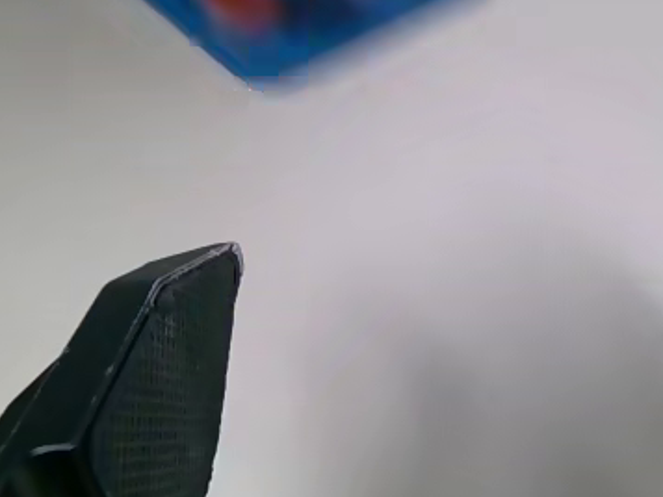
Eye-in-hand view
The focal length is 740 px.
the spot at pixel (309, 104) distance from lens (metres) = 0.276
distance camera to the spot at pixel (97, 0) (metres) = 0.315
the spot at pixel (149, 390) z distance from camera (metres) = 0.075
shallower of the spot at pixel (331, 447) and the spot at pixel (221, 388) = spot at pixel (221, 388)
